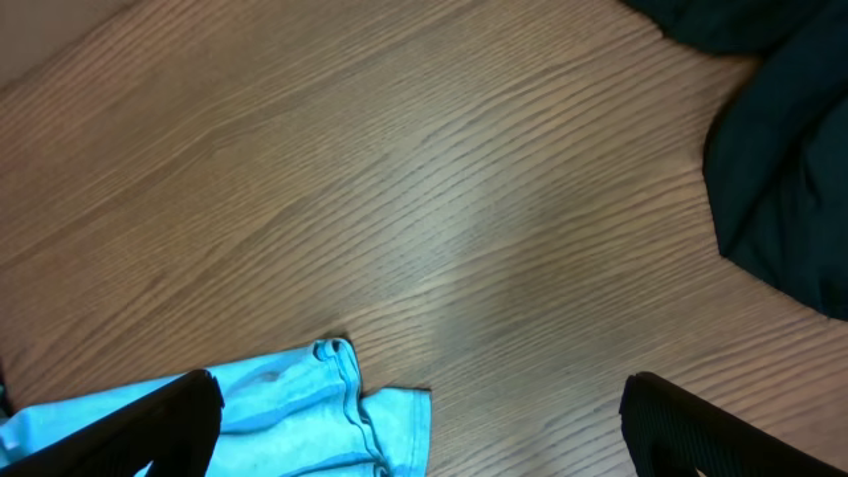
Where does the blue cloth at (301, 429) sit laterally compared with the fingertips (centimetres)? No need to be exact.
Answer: 12 cm left
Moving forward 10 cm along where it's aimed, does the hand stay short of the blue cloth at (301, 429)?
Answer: yes
